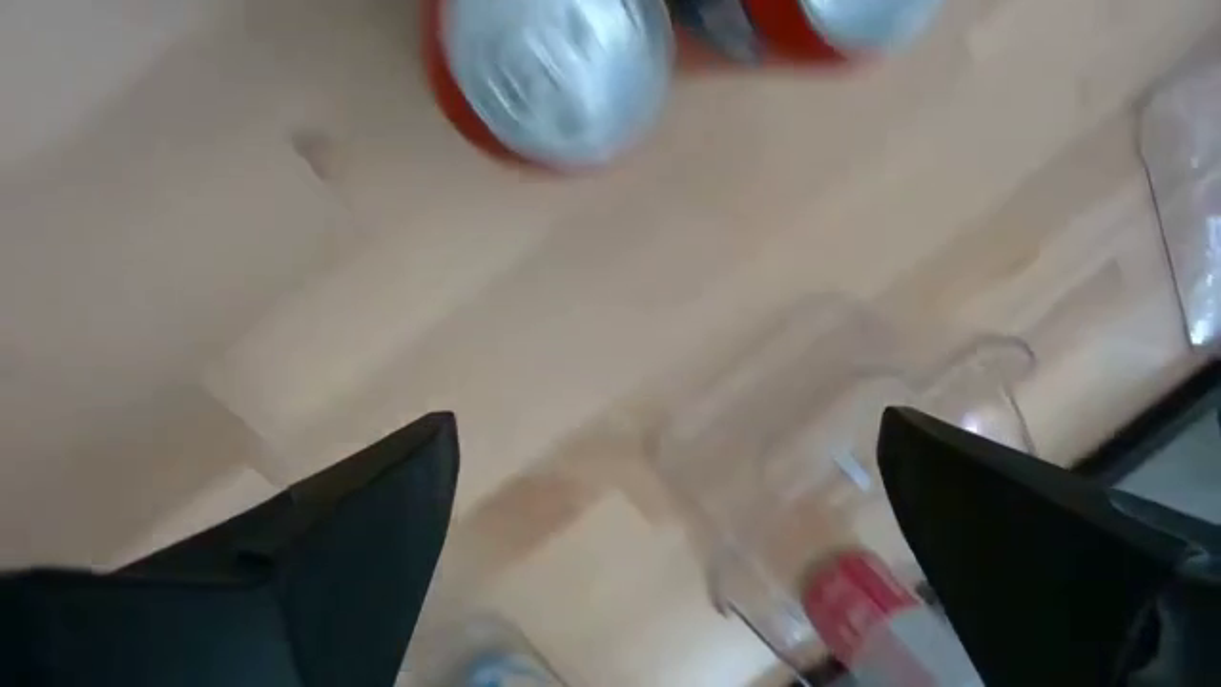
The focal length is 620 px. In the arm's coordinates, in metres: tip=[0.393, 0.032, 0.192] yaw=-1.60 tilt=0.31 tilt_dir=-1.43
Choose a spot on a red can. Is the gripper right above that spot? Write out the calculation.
Red can: at (861, 596)
Spot straight below the gripper: (505, 263)
Gap right in the image ≈ 0.206 m
Gap up in the image ≈ -0.211 m
Image right, in the arm's axes = (cos(yaw), sin(yaw)) = (cos(-1.60), sin(-1.60)) = (-0.029, -1.000)
Image up, in the arm's axes = (-sin(yaw), cos(yaw)) = (1.000, -0.029)
Move = gap right × image right + gap up × image up = 0.206 × (-0.029, -1.000) + (-0.211) × (1.000, -0.029) = (-0.217, -0.200) m
New position = tip + move = (0.393, 0.032) + (-0.217, -0.200) = (0.176, -0.168) m
Length of the move = √((-0.217)² + (-0.200)²) = 0.295 m
Lined up (within 0.02 m)? 0.295 ≥ 0.02, so no
